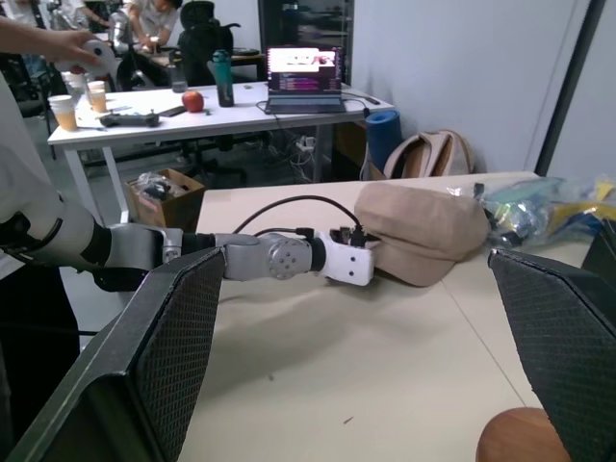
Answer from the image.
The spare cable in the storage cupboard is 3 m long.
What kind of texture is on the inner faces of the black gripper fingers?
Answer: a fine mesh-like texture
What's the straight distance from the surface at x=327, y=420 over to the laptop at x=303, y=68, in centimeters?
Answer: 146.2cm
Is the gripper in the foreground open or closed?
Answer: The gripper is open, with a wide gap between its two fingers.
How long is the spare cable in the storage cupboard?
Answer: 3 m
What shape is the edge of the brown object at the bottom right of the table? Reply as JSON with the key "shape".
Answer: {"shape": "round"}
